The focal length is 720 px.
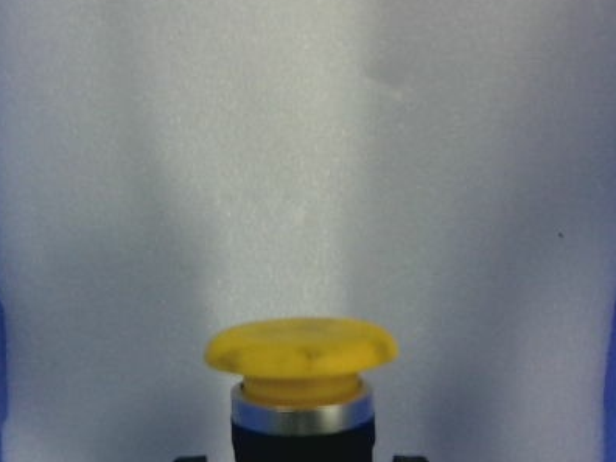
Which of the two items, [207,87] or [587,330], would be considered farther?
[587,330]

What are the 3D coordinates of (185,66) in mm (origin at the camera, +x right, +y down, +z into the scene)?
(-31, -43, 185)

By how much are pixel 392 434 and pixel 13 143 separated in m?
0.133

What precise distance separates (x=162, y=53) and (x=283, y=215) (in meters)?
0.053

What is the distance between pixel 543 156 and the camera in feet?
0.669

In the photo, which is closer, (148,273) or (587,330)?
(148,273)

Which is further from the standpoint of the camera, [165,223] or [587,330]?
[587,330]

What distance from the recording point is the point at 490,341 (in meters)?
0.212

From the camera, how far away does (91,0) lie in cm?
17.8

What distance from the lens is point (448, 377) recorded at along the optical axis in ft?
0.696

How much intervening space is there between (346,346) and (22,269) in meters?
0.091

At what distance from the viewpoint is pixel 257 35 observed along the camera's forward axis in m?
0.186

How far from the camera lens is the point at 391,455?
21.4 centimetres

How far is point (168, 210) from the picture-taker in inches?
7.52

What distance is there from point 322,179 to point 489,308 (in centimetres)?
6.1

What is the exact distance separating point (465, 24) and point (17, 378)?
0.153 m

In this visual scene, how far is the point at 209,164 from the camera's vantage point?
0.191 meters

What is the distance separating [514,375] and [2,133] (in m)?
0.157

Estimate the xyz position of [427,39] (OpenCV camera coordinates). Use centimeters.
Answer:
(3.1, -5.0, 19.4)

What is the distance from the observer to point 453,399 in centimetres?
21.4

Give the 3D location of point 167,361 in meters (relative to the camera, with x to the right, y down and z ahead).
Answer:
(-0.039, 0.036, 0.198)
